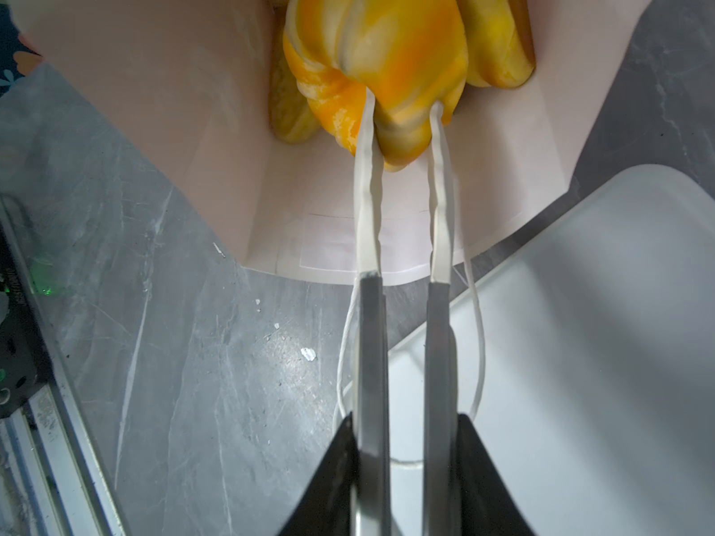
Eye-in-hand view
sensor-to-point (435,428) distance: 79mm
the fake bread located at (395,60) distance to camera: 115mm
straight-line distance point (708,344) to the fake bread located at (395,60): 254mm
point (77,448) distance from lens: 303mm
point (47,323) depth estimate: 342mm
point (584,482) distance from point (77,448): 402mm
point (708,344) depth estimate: 166mm
